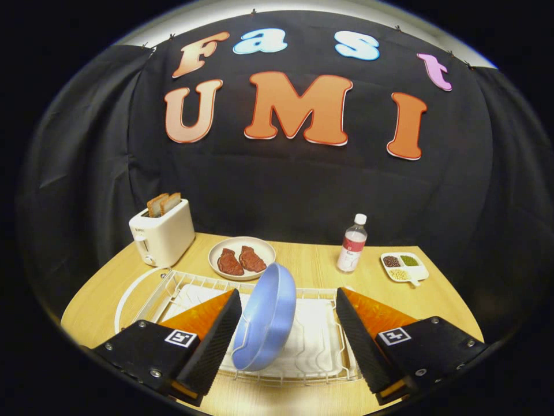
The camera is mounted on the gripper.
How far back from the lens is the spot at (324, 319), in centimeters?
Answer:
32.2 cm
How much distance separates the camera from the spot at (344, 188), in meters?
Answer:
0.628 m
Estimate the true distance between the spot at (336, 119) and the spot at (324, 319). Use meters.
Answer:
0.646 m
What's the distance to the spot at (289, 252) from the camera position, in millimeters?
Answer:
588 mm
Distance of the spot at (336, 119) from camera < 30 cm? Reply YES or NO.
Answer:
NO
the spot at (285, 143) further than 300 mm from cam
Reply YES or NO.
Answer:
YES
